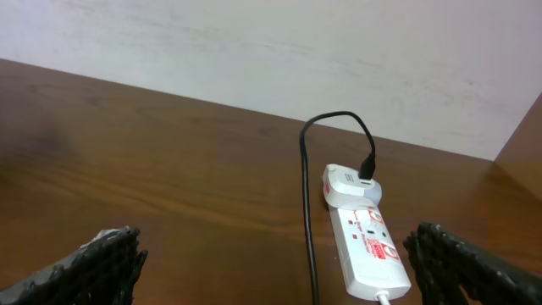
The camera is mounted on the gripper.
Looking at this frame, how far are the fingertips from the white elongated socket at pixel [368, 250] (inches)? Return JSON.
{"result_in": 9.4}
